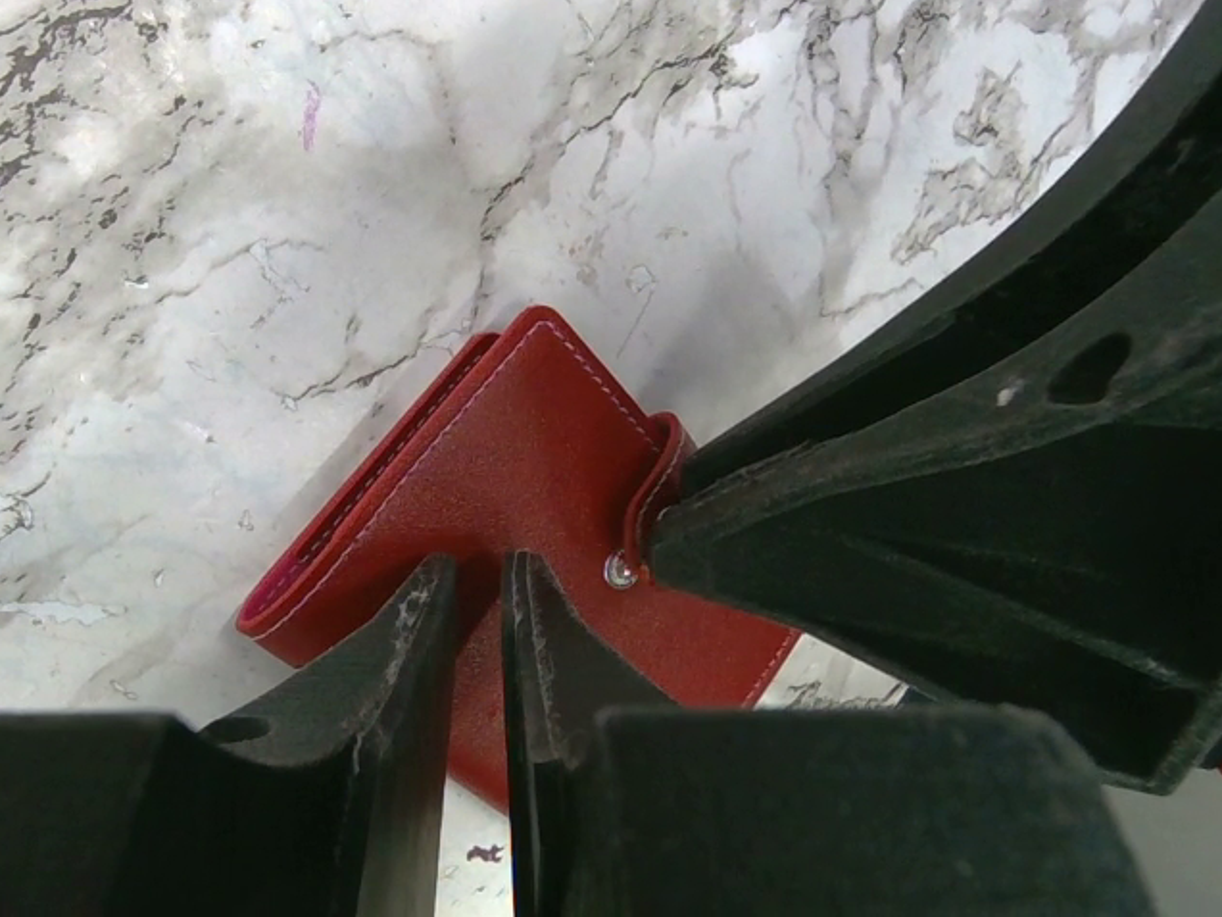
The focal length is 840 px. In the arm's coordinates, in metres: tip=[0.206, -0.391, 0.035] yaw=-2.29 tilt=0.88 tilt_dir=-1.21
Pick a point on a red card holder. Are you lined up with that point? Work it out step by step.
Red card holder: pixel (525, 460)
Where the gripper would land if it went straight down: (435, 548)
Offset right in the picture ≈ 0.012 m
Offset up in the picture ≈ 0.018 m
Picture right, in the arm's axes = (cos(yaw), sin(yaw)) = (cos(-2.29), sin(-2.29)) = (-0.659, -0.752)
Picture up, in the arm's axes = (-sin(yaw), cos(yaw)) = (0.752, -0.659)
Move = offset right × picture right + offset up × picture up = 0.012 × (-0.659, -0.752) + 0.018 × (0.752, -0.659) = (0.006, -0.021) m
Target = tip + move = (0.206, -0.391) + (0.006, -0.021) = (0.212, -0.412) m
Distance to move = √(0.006² + (-0.021)²) = 0.022 m
Lined up (within 0.02 m)? 0.022 ≥ 0.02, so no
